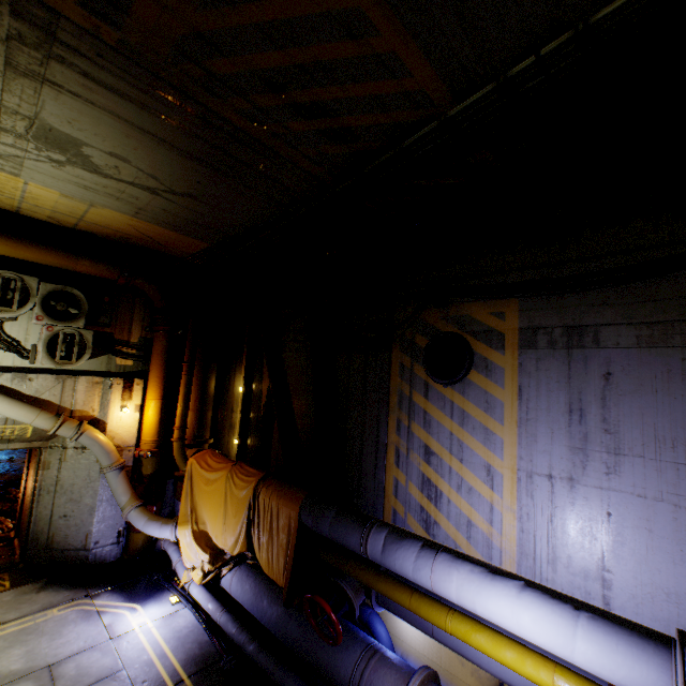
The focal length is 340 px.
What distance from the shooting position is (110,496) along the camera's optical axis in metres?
7.66

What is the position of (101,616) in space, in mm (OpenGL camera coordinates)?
(-4173, -4728, -5922)

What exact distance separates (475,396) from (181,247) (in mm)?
7090

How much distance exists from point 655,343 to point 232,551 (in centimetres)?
727

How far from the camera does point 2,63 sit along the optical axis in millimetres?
3346

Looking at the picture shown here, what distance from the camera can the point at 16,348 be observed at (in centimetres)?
686

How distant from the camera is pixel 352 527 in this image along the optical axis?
4.73 metres

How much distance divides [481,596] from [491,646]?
0.52 meters

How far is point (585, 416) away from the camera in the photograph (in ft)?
13.4

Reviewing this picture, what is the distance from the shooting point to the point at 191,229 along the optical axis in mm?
6980

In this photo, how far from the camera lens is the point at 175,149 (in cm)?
447

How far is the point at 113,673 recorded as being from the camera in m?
4.84

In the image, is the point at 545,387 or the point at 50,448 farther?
the point at 50,448

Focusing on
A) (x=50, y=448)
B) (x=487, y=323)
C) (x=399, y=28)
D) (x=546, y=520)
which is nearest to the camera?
(x=399, y=28)

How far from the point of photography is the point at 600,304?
13.5 feet

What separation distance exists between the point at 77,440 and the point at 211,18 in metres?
7.72

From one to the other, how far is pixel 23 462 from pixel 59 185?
45.1 ft

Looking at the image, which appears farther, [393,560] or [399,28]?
[393,560]

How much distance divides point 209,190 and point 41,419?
555cm

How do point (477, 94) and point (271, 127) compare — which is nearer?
point (477, 94)

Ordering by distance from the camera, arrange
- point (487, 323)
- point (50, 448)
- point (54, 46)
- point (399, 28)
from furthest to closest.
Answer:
point (50, 448)
point (487, 323)
point (54, 46)
point (399, 28)

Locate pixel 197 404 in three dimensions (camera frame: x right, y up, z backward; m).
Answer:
(-3.66, -1.55, -8.63)

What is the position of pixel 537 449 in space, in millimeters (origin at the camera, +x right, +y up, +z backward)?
(2481, -1360, -4375)
